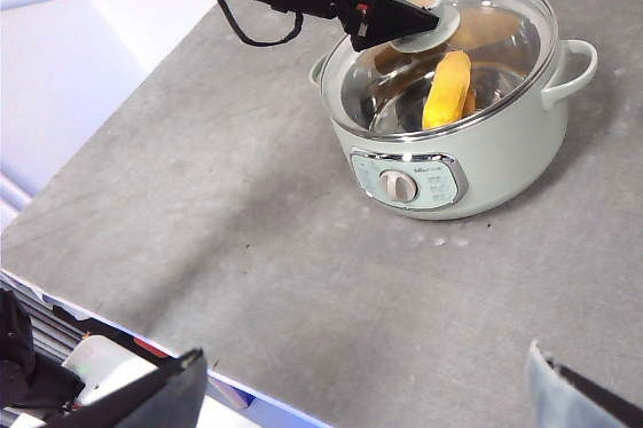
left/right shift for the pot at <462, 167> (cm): right: 8
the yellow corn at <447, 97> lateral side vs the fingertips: right
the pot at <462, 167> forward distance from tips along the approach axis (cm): 36
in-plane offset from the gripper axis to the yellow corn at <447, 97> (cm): right: 7, up: 4
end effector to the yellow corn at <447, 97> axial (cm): 41
